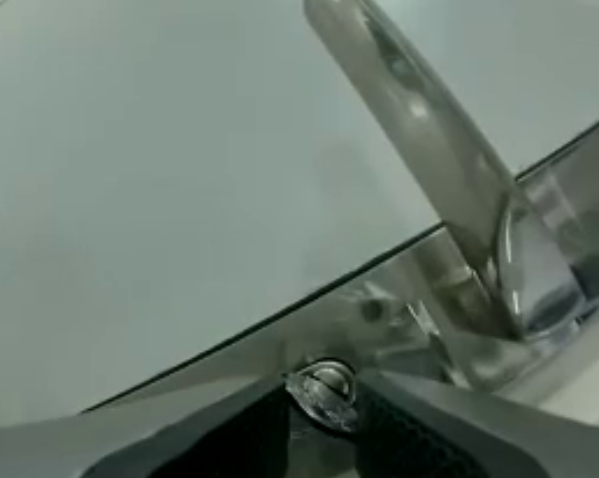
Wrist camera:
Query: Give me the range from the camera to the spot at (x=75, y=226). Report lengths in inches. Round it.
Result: about 7 inches
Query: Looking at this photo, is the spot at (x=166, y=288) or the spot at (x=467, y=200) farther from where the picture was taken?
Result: the spot at (x=166, y=288)
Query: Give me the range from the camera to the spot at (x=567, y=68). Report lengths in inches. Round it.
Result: about 6 inches
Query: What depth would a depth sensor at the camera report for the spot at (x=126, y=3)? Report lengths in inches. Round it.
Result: about 9 inches
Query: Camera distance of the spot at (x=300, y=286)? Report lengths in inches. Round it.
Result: about 6 inches
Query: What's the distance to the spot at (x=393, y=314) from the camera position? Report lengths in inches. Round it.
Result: about 5 inches
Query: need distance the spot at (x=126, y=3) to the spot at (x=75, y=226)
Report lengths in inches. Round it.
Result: about 7 inches
